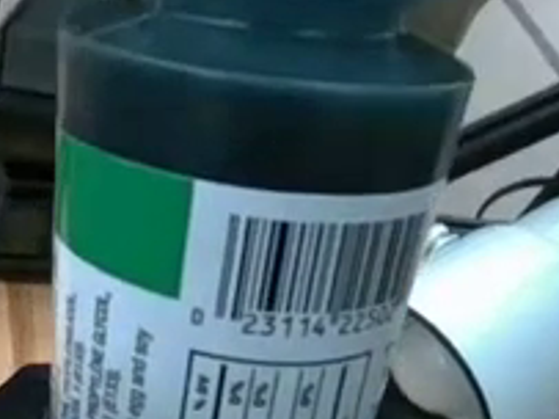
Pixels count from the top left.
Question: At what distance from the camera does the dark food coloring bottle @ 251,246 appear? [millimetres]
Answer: approximately 67 mm

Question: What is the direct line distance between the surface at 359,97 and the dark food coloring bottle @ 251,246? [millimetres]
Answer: approximately 13 mm

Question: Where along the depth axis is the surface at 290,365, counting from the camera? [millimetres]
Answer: approximately 71 mm

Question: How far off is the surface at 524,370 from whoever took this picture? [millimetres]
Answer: approximately 451 mm

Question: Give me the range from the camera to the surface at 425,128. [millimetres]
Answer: approximately 69 mm

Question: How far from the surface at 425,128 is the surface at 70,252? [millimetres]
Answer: approximately 30 mm

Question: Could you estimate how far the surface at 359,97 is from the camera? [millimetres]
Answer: approximately 64 mm

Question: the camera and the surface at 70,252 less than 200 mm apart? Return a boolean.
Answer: true

